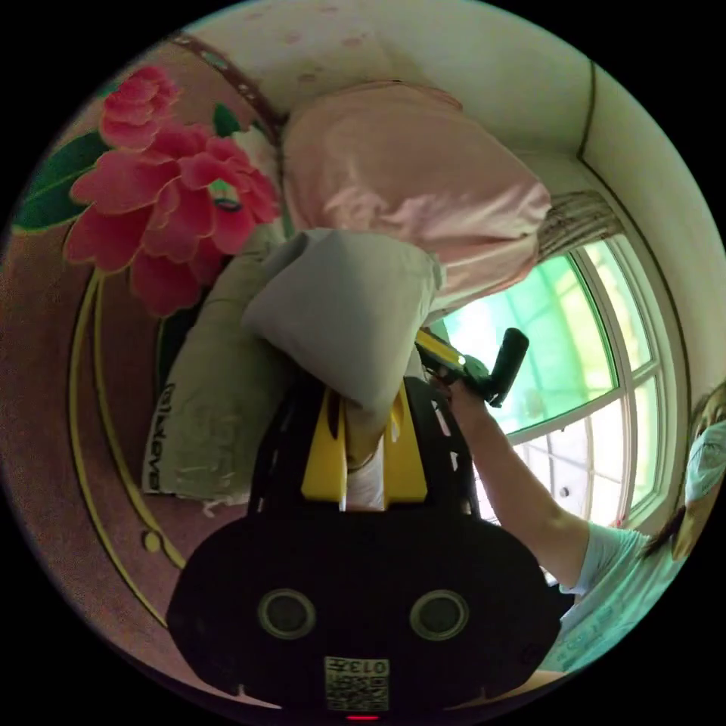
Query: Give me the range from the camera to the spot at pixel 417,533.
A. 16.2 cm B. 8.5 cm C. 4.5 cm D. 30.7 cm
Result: C
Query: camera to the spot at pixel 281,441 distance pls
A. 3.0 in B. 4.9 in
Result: A
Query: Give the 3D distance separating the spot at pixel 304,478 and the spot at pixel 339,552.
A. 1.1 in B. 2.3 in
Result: A
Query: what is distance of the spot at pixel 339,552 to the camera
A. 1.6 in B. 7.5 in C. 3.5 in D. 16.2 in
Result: A
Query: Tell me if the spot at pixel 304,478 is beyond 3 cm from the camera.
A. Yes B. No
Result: A
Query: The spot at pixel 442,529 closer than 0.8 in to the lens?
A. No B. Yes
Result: A
